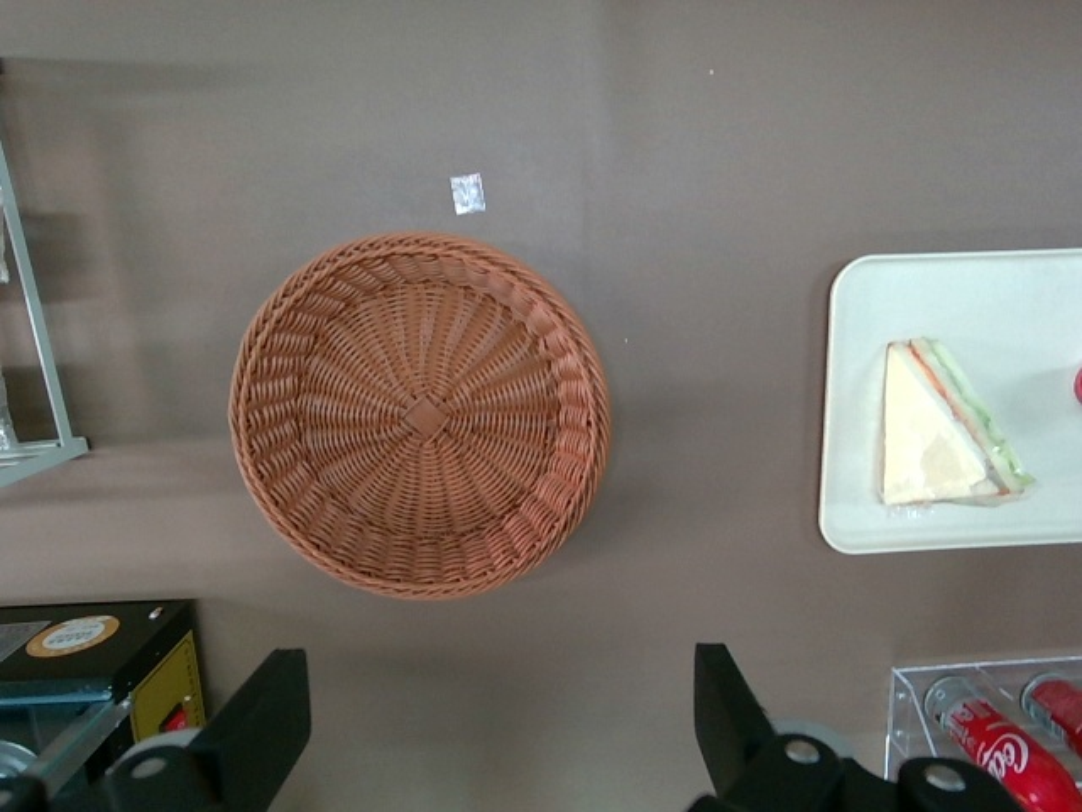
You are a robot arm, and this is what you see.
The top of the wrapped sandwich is 10.6 centimetres above the tabletop.
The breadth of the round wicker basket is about 29.0 centimetres.
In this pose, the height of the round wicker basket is 6.0 centimetres.
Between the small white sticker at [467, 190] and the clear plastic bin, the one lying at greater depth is the clear plastic bin.
